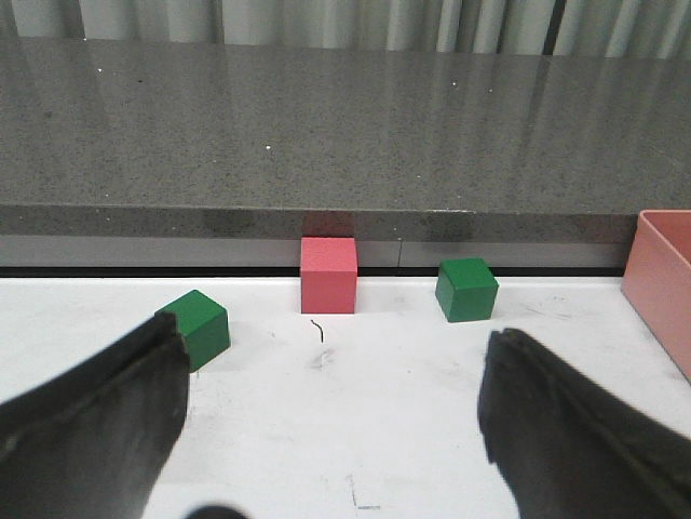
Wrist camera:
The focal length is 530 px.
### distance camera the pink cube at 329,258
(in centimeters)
55.9 cm

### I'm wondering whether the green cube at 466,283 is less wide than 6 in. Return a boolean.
true

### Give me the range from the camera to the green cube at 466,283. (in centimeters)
55.3 cm

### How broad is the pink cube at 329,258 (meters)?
0.058 m

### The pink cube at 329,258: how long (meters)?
0.081 m

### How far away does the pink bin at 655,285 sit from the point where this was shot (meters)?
0.558 m

